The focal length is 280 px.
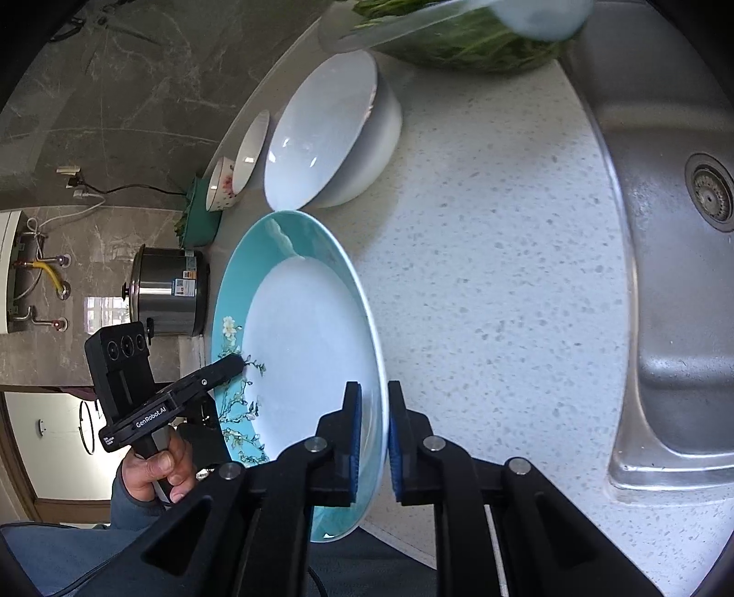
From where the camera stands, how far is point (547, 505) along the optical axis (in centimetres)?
4.9

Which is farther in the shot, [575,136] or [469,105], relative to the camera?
[469,105]

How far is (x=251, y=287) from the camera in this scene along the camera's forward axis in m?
0.20

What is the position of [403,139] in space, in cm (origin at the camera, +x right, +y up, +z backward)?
(2.6, 12.4, -17.2)

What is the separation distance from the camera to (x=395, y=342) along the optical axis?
6.70 inches

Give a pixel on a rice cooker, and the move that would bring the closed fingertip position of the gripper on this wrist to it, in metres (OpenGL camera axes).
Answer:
(169,289), offset (-0.440, 0.090, -0.382)

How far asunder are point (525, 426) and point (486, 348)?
1.75 inches

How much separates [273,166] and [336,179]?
0.345ft

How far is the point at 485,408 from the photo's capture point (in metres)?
0.13

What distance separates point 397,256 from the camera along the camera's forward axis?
173mm

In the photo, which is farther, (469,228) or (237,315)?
(237,315)

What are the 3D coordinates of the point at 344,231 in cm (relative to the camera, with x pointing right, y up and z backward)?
(-1.7, 6.3, -21.2)

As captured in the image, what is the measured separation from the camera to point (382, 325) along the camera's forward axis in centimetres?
17.9

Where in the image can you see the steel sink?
(678, 229)

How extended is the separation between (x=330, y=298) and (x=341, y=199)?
78 millimetres

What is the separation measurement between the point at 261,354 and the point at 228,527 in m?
0.15

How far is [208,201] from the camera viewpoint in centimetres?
44.4

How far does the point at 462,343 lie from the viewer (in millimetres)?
139

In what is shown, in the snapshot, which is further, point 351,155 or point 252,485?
point 351,155
